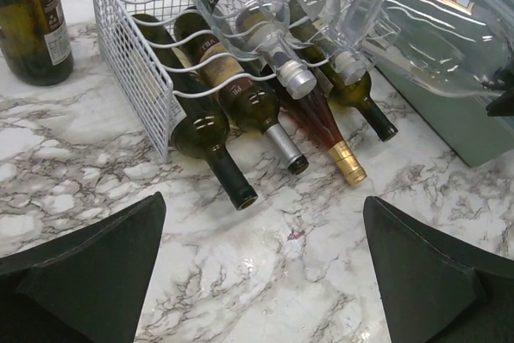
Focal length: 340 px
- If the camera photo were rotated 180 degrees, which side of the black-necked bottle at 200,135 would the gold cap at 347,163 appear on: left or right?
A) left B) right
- A
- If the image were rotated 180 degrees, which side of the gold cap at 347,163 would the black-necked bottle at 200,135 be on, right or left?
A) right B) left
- A
